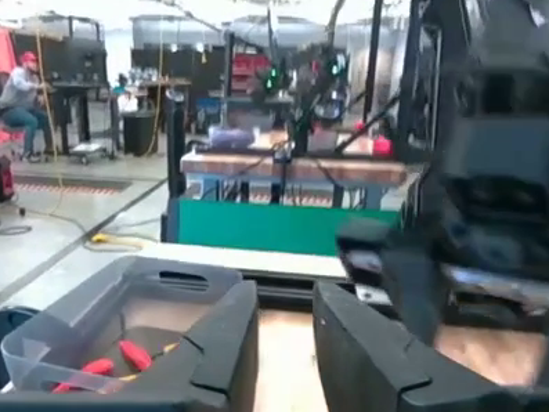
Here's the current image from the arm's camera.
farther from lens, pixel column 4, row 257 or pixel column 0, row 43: Pixel column 0, row 43.
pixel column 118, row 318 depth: 0.5 meters.
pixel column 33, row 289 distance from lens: 2.4 meters.
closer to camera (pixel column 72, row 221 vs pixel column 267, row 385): Pixel column 267, row 385.
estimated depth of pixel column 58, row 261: 2.7 meters.
